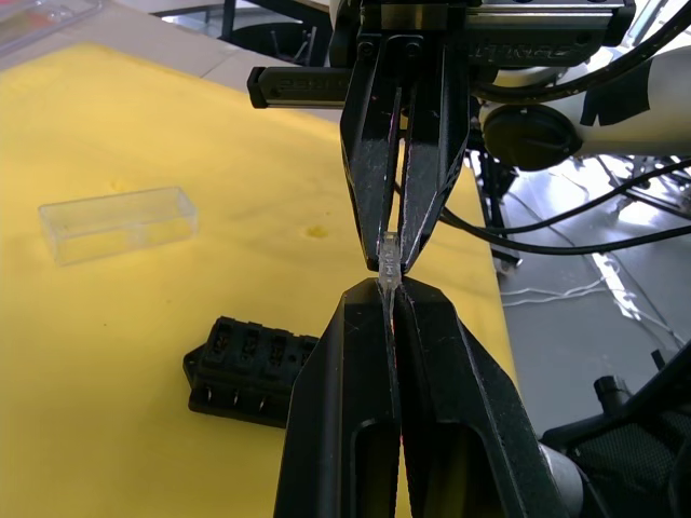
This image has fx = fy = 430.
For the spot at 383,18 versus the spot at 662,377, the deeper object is the spot at 662,377.
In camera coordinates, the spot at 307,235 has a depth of 34.7 cm.
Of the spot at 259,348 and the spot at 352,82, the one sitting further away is the spot at 259,348.
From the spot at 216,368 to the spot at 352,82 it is 15.2 cm.
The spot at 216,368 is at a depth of 20.8 cm.
